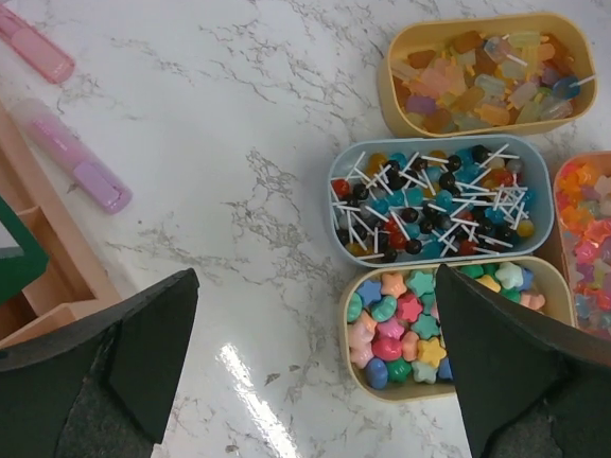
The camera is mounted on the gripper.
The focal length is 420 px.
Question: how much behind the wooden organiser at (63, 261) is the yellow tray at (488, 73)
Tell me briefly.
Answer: About 6.6 centimeters further away.

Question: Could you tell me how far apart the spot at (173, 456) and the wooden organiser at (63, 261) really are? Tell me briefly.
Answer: I'd say 17.5 centimeters.

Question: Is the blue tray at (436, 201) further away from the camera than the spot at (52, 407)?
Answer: Yes

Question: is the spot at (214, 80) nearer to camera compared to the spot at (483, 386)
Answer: No

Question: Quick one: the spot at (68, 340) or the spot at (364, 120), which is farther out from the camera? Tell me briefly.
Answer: The spot at (364, 120), by depth.

